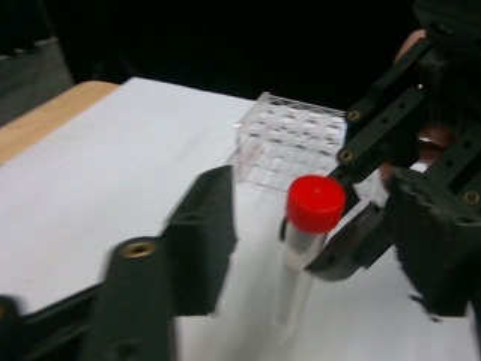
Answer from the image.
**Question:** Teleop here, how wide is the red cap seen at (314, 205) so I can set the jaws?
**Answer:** about 21 millimeters

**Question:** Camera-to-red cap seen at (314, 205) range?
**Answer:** about 117 millimeters

